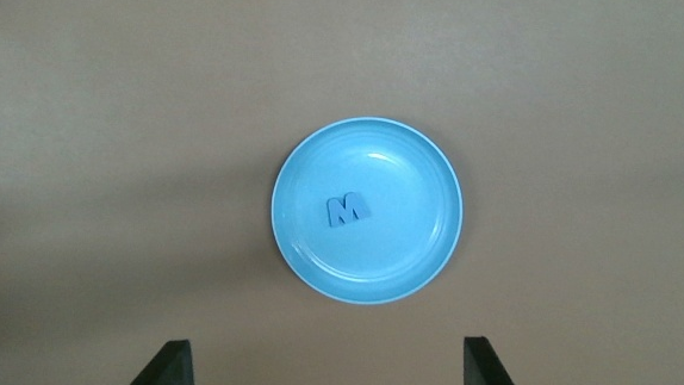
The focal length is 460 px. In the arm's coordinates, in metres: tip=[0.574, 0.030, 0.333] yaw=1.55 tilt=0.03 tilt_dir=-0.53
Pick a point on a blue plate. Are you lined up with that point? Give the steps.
Blue plate: pixel (370, 204)
Spot straight below the gripper: (351, 189)
Error right in the picture ~ 0.019 m
Error up in the picture ~ -0.017 m
Picture right, in the arm's axes = (cos(yaw), sin(yaw)) = (cos(1.55), sin(1.55)) = (0.021, 1.000)
Picture up, in the arm's axes = (-sin(yaw), cos(yaw)) = (-1.000, 0.021)
Move = error right * picture right + error up * picture up = 0.019 * (0.021, 1.000) + (-0.017) * (-1.000, 0.021) = (0.017, 0.019) m
New position = tip + move = (0.574, 0.030) + (0.017, 0.019) = (0.591, 0.049) m
Distance to move = sqrt(0.017**2 + 0.019**2) = 0.025 m
Lined up (within 0.02 m)? 0.025 >= 0.02, so no
